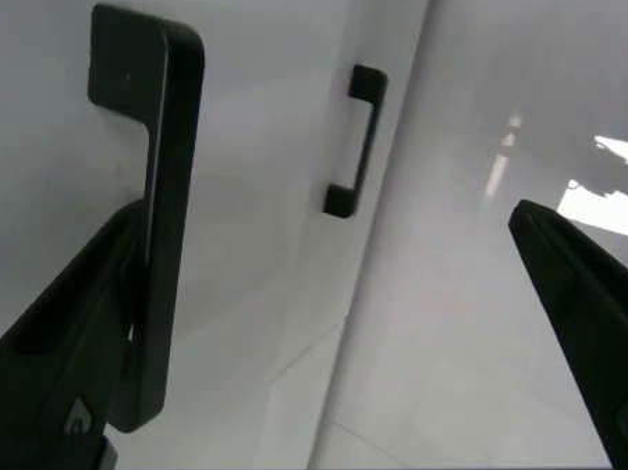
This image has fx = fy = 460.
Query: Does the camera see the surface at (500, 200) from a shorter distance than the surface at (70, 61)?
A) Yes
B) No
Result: B)
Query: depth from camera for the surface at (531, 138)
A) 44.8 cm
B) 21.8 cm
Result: A)
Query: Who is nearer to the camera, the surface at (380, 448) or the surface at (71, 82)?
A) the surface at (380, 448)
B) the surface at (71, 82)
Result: B)
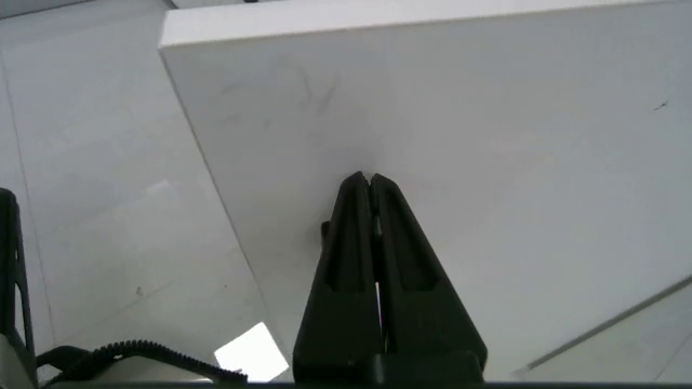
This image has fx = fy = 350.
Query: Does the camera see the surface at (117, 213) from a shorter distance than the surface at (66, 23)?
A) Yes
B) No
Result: A)
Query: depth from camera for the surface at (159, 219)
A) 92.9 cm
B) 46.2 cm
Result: A)
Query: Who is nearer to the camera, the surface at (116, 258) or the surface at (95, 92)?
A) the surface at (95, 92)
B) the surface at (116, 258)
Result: B)
